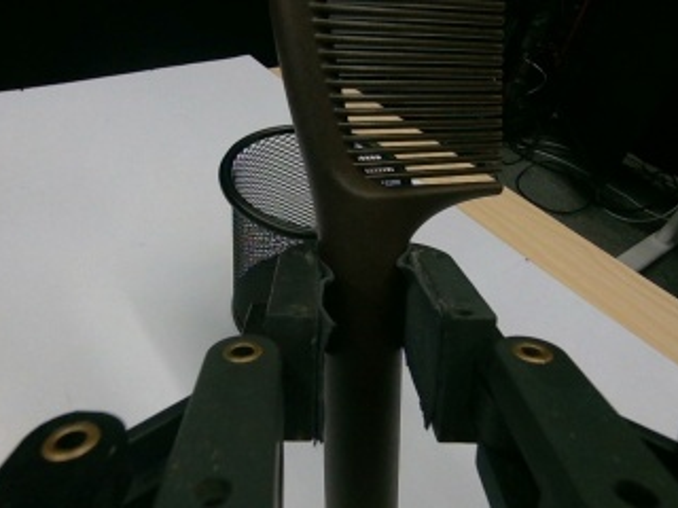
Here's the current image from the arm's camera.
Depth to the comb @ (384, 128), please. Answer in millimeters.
It's 90 mm away.
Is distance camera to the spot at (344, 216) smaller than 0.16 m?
Yes.
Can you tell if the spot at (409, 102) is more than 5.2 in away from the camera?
No.
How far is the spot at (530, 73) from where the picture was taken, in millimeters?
About 1744 mm from the camera.
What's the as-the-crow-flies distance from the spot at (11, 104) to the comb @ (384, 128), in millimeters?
448 mm
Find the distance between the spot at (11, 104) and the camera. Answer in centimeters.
Roughly 40.1 cm.
